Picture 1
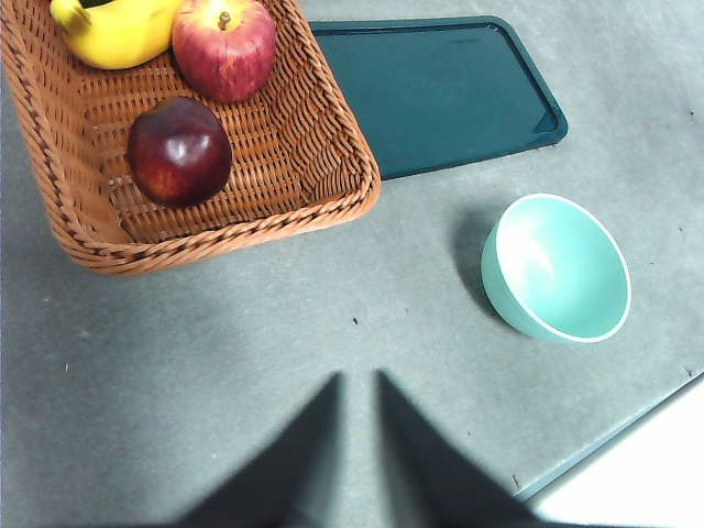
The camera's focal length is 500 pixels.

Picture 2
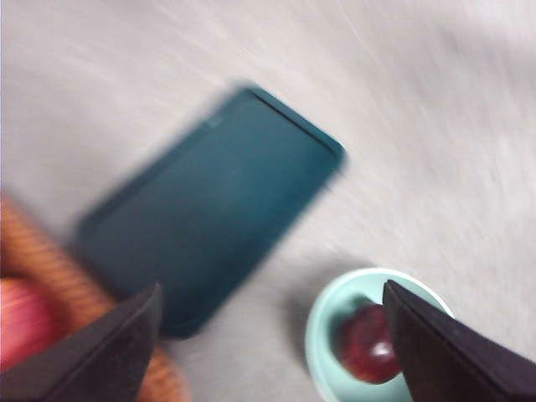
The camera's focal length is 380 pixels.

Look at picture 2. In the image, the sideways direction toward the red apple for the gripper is right.
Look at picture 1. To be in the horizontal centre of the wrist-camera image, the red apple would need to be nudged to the right.
